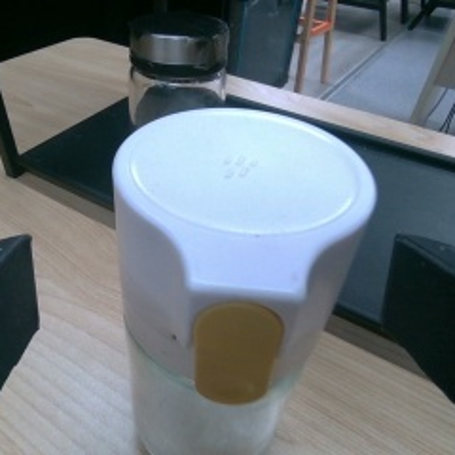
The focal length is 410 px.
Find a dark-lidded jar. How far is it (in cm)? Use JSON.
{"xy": [177, 40], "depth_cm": 20.6}
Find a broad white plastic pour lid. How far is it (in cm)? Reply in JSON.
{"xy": [245, 190], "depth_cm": 8.7}
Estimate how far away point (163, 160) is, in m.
0.096
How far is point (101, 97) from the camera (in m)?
0.426
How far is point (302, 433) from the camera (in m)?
0.174
